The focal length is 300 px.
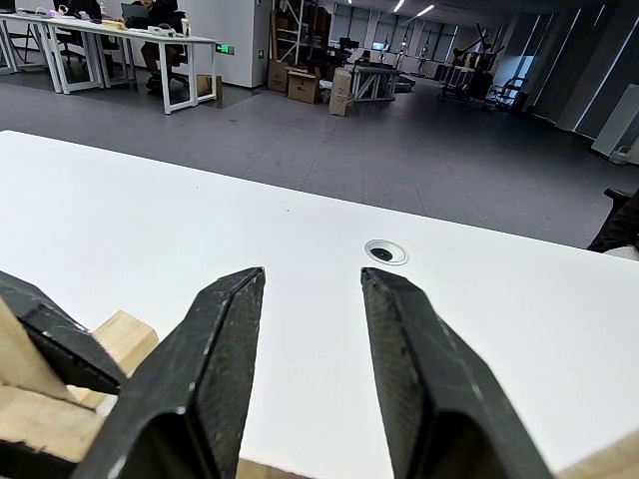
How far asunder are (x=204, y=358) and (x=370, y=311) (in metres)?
0.052

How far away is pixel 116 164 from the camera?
47.8 centimetres

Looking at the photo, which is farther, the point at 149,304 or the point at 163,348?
the point at 149,304

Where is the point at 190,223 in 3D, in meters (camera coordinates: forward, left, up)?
(0.378, 0.156, 0.045)

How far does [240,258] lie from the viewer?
33.3 centimetres

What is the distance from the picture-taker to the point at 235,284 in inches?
3.01

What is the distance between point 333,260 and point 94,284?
0.237 meters

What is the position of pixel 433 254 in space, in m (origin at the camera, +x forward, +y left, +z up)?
(0.383, -0.149, 0.005)

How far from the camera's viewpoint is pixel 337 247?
37.1 cm

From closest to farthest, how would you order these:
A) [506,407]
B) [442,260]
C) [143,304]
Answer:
[506,407]
[143,304]
[442,260]

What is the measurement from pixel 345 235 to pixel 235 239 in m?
0.140

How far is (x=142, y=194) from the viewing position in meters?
0.416

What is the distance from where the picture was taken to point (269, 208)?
0.428m

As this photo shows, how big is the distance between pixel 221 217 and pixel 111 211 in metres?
0.131

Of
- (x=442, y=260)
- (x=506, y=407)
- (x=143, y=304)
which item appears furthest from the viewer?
(x=442, y=260)

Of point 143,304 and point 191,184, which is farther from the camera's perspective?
point 191,184

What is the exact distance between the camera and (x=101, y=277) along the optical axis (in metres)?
0.290

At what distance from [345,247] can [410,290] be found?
30.2 centimetres

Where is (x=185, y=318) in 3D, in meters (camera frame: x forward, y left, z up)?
(0.067, 0.029, -0.013)

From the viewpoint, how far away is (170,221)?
1.230 feet

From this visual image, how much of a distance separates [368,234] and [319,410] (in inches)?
9.83

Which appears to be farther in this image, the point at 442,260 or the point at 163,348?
the point at 442,260

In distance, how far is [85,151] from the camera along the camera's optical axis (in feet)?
1.657
